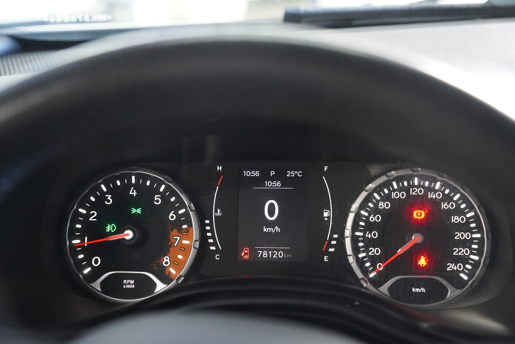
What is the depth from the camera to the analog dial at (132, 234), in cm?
61.0
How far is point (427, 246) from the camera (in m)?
0.58
